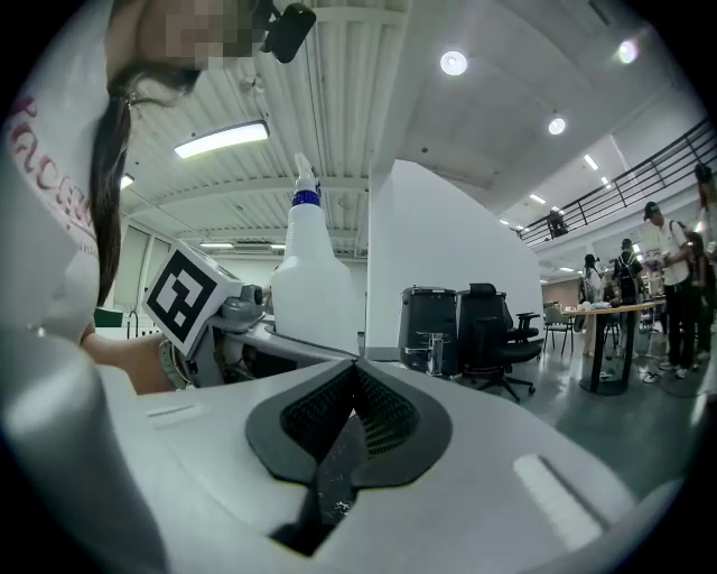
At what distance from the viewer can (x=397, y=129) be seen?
109.5 cm

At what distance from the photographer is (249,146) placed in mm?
1387

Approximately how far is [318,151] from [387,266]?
4.969 feet

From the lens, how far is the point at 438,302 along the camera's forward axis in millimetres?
1548

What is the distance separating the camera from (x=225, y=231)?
3.439 m

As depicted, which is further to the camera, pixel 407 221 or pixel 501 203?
pixel 501 203

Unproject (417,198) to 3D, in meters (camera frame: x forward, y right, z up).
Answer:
(2.344, 0.879, 1.297)

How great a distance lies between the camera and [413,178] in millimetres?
2450

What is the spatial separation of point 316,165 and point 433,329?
89.59 inches

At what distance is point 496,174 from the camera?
427.8 cm

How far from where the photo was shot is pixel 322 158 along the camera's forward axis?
5.562 ft

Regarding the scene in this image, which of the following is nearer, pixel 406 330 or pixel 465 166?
pixel 406 330

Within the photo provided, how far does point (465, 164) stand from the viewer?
4328mm

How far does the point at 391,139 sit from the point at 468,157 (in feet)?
16.438

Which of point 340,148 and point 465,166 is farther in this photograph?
point 465,166

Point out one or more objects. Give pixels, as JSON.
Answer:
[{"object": "spray bottle", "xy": [313, 292]}]

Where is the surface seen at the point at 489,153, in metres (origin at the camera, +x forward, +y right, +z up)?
(3.578, 3.906, 3.959)

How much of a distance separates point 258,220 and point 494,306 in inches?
168.80
